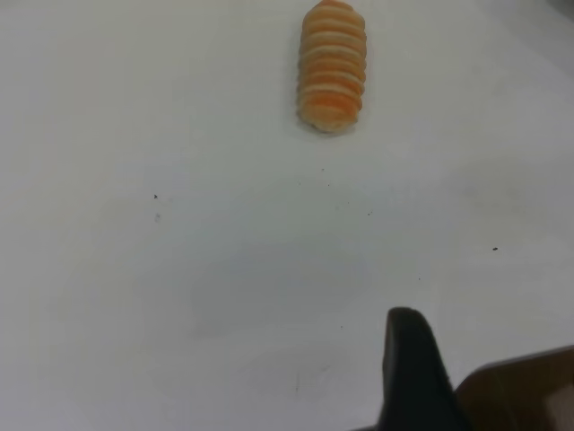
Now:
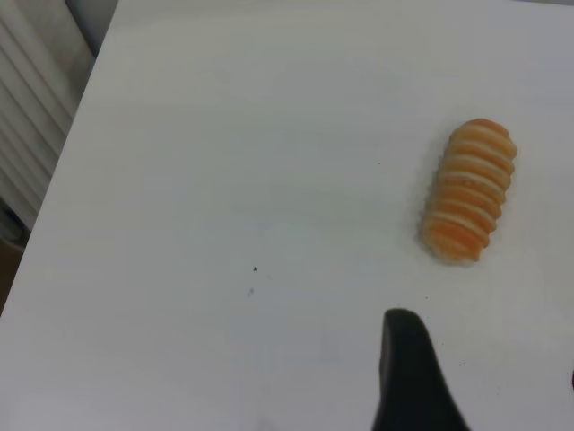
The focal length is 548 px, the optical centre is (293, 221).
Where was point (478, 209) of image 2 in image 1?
[341, 73]
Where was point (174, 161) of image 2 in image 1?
[44, 123]
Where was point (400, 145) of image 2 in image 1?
[261, 49]
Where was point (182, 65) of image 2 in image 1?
[28, 37]
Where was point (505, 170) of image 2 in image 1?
[357, 36]
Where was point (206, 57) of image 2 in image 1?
[51, 24]
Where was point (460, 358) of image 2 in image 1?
[366, 210]
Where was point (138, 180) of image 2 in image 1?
[12, 151]
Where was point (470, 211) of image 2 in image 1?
[335, 76]
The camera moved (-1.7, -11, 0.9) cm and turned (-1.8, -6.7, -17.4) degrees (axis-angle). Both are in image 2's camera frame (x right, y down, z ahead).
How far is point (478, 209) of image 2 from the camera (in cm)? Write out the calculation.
Match in image 1: (341, 73)
Lens distortion: small
Without the rotation = (341, 73) rotated by (1.8, 6.7, 17.4) degrees = (453, 83)
Disparity in y = 83 - 209 = -126 px
Pixels from centre = 83 - 221 = -138 px
Depth = (focal length * move down - pixels from centre * move ahead) / disparity = (548 * (-11) - (-138) * 0.9) / (-126) = (-6028 - (-124.2)) / (-126) = -5903.8 / (-126) = 46.9 cm
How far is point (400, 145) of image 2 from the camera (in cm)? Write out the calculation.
Match in image 1: (261, 49)
Lens distortion: small
Without the rotation = (261, 49) rotated by (1.8, 6.7, 17.4) degrees = (381, 37)
Disparity in y = 37 - 145 = -108 px
Pixels from centre = 37 - 221 = -184 px
Depth = (focal length * move down - pixels from centre * move ahead) / disparity = (548 * (-11) - (-184) * 0.9) / (-108) = (-6028 - (-165.6)) / (-108) = -5862.4 / (-108) = 54.3 cm
